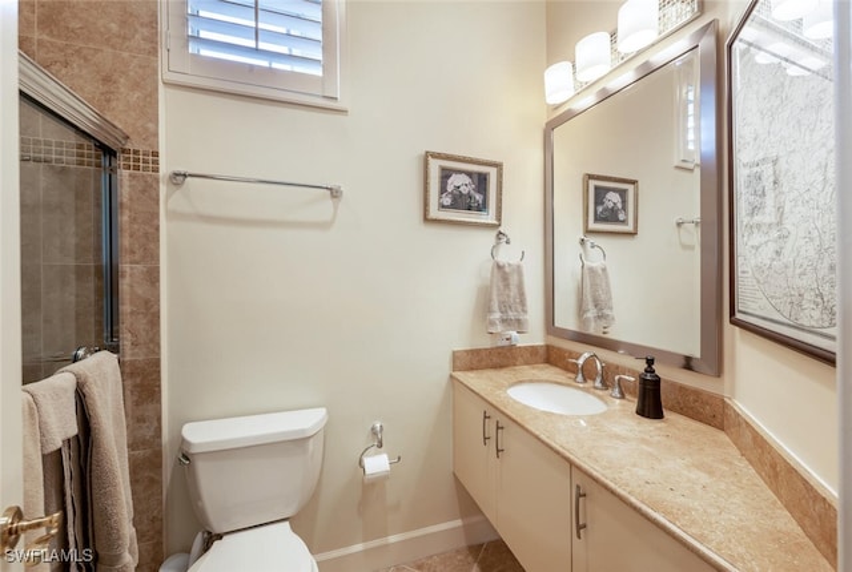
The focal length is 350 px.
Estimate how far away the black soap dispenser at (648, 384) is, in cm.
117.0
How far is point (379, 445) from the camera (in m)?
1.557
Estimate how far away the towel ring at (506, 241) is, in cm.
177.5
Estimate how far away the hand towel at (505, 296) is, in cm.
169.8
